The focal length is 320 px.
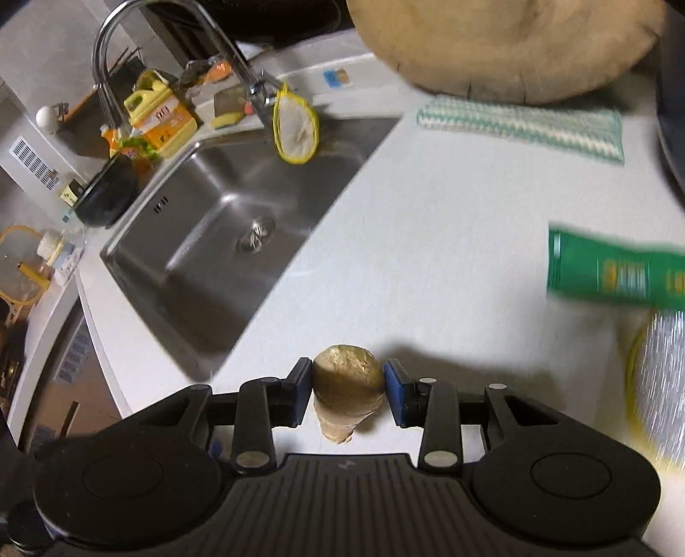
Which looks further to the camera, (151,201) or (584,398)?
(151,201)

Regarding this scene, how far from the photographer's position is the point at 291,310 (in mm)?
258

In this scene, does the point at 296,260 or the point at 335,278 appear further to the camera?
the point at 296,260

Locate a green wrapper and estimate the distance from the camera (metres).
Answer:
(617, 274), 0.125 metres

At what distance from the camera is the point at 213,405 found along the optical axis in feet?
0.290

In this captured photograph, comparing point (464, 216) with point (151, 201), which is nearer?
point (464, 216)

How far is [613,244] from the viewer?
0.132 m

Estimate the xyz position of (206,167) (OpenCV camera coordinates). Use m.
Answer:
(-0.372, -0.320, 0.744)

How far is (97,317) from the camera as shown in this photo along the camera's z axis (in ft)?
1.408

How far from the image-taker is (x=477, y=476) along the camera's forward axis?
0.154 feet

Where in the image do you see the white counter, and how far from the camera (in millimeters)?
(450, 257), 226 millimeters

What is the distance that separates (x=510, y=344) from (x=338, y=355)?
11.1 cm

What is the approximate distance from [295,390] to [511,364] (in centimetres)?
13.1

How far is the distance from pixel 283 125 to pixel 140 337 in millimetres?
360

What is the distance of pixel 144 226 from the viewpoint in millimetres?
692

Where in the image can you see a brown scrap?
(348, 386)

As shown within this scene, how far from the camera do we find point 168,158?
748 mm

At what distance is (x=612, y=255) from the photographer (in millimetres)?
129

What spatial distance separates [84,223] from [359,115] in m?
0.755

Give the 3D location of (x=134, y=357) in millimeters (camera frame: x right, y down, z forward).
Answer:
(-257, 83, 317)
